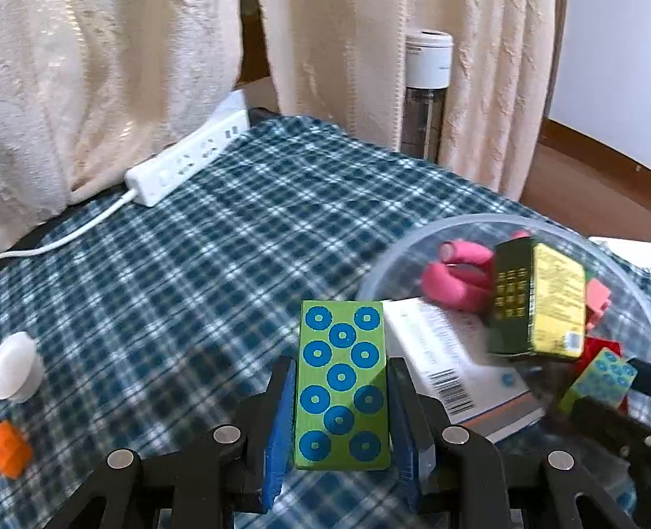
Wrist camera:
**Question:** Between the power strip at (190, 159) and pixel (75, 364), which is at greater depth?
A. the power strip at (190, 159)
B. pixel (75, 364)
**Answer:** A.

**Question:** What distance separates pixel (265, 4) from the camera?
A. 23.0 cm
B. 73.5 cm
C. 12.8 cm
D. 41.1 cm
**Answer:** D.

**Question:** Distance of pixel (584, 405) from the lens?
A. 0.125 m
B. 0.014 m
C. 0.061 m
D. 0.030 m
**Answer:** A.

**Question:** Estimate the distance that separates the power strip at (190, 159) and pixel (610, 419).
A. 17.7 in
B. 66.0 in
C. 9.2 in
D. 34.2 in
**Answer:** A.

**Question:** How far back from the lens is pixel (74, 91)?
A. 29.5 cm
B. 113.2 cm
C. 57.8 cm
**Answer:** A.

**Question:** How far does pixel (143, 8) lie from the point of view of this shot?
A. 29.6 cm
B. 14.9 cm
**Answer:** A.

